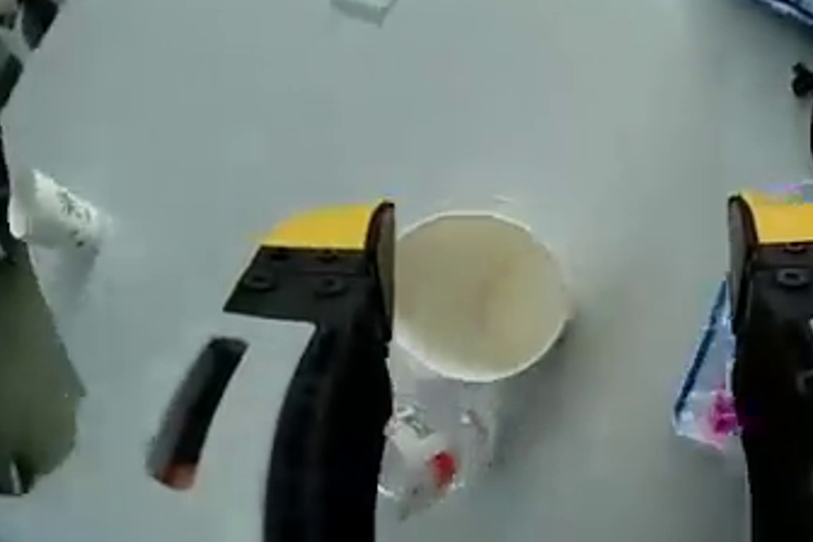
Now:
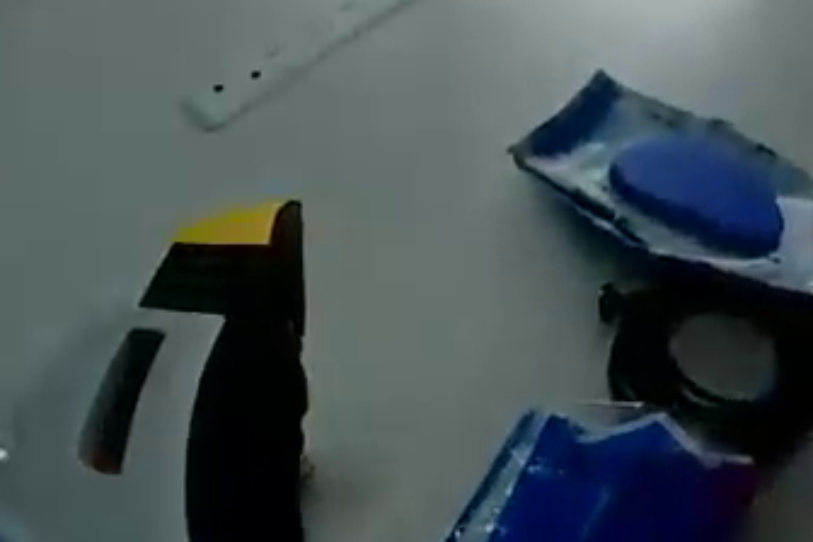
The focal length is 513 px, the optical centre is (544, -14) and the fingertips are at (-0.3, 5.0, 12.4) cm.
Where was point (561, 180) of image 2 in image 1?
out of view
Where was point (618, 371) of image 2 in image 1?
out of view
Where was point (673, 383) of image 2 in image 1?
out of view
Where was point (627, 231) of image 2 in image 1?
[805, 10]
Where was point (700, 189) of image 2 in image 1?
out of view
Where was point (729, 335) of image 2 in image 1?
out of view
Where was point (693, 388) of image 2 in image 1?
out of view
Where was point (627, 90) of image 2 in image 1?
out of view
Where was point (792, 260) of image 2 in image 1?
out of view
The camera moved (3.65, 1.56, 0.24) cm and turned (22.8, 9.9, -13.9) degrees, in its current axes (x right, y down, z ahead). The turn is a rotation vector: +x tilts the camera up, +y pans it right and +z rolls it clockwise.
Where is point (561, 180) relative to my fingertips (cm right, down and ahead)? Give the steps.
Match in image 1: out of view, so can't triangulate
Depth: about 27.3 cm
Right of the camera: about 1.0 cm
Down from the camera: about 10.9 cm
Offset = (right, down, depth) - fingertips = (1.0, 10.9, 27.3) - (-0.3, 5.0, 12.4) = (1.3, 5.9, 14.9) cm
Between the fingers? no
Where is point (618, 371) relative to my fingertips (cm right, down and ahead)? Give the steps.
Match in image 1: out of view, so can't triangulate
Depth: about 18.4 cm
Right of the camera: about 3.4 cm
Down from the camera: about 17.6 cm
Offset = (right, down, depth) - fingertips = (3.4, 17.6, 18.4) - (-0.3, 5.0, 12.4) = (3.7, 12.6, 6.0) cm
Between the fingers? no
